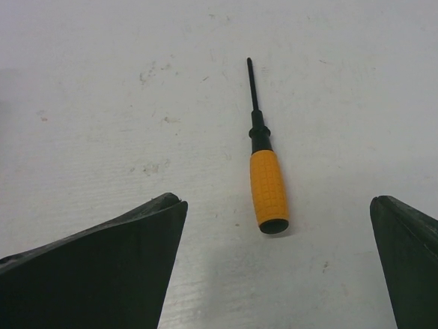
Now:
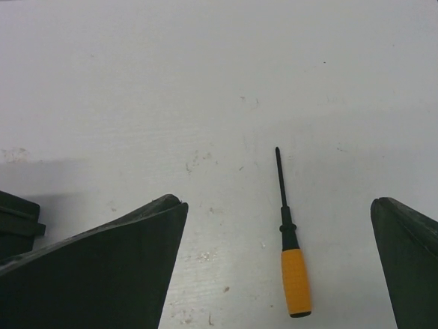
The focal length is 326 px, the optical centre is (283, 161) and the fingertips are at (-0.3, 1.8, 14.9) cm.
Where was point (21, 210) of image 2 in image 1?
out of view
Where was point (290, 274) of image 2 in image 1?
[260, 176]
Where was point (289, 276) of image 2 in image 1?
[259, 178]
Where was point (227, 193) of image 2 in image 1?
[187, 103]
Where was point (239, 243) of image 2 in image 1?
[199, 153]
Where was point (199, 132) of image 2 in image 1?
[159, 45]
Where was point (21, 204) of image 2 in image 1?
out of view
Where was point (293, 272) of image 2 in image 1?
[264, 173]
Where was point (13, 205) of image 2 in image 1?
out of view
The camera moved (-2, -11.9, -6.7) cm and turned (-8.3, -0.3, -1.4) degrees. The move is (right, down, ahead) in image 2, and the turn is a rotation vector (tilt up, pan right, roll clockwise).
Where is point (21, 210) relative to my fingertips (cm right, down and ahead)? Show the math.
Same point in image 1: out of view, so can't triangulate
Estimated depth ~ 27.4 cm
Right of the camera ~ -22.4 cm
Down from the camera ~ 4.2 cm
Offset = (right, down, depth) - fingertips = (-22.4, 4.2, 27.4) - (-0.3, 1.8, 14.9) = (-22.1, 2.4, 12.5) cm
If I closed now, would that point be between the fingertips? no
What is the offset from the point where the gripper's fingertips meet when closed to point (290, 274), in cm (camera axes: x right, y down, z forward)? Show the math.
Same point in image 1: (260, 176)
Lens distortion: small
Corrected for the turn = (260, 176) rotated by (8.3, 0.3, 1.4) degrees = (262, 128)
Shift in y = 128 - 274 = -146 px
Pixels from centre = 128 - 161 = -33 px
Depth = (focal length * move down - pixels from centre * move ahead) / shift = (326 * (-11.9) - (-33) * (-6.7)) / (-146) = (-3879.4 - 221.1) / (-146) = -4100.5 / (-146) = 28.1 cm
Right of the camera = (x - centre x) * depth / focal length = (290 - 283) * 28.1 / 326 = 0.6 cm
Down from the camera = (y - centre y) * depth / focal length = (274 - 161) * 28.1 / 326 = 9.7 cm
Offset = (right, down, depth) - fingertips = (0.6, 9.7, 28.1) - (-0.3, 1.8, 14.9) = (0.9, 7.9, 13.2) cm
If I closed now, would that point be between the fingertips? no
